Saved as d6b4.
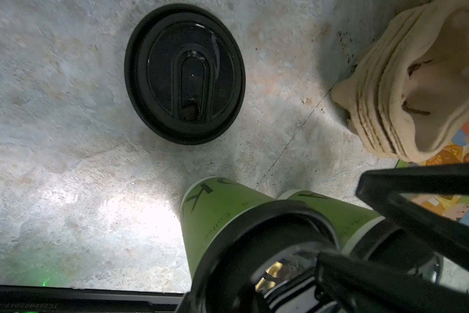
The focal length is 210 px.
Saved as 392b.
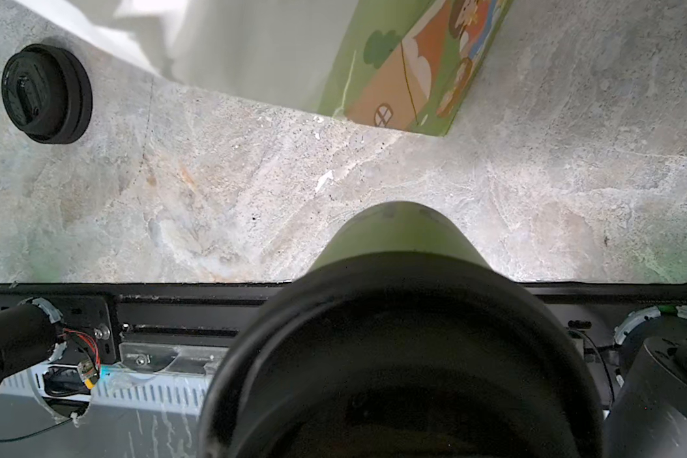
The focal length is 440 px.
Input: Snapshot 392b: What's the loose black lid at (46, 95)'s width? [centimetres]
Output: 9.1cm
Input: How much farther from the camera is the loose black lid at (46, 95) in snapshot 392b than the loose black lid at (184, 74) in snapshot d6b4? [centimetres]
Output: 26.7cm
